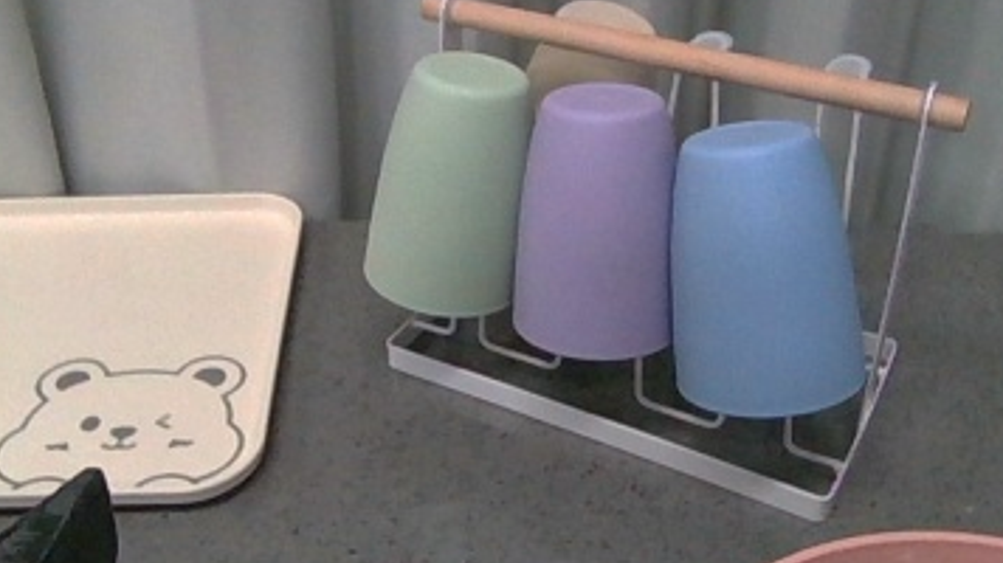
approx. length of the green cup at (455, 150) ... 120mm
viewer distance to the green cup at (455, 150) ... 488mm
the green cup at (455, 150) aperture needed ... 65mm
